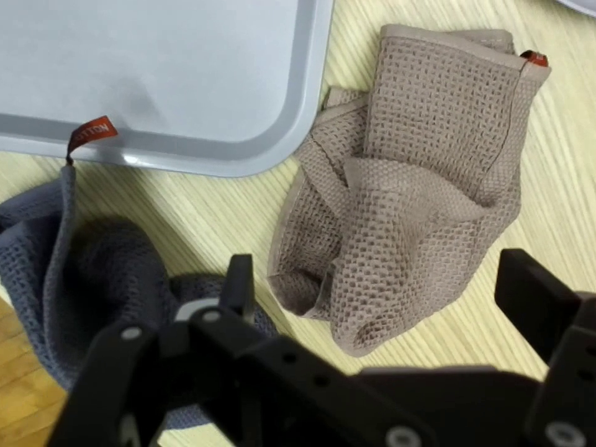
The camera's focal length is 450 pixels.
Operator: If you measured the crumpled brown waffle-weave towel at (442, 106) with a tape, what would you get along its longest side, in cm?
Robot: ~21.8 centimeters.
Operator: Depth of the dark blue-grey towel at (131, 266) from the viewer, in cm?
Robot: ~28.9 centimeters.
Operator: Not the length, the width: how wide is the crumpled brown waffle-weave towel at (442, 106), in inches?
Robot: ~5.6 inches.
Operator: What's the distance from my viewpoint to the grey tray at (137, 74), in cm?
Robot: ~28.3 centimeters.
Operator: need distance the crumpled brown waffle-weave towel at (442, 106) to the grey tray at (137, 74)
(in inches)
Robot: ~7.3 inches.
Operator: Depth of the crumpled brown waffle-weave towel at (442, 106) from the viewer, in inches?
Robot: ~10.3 inches.
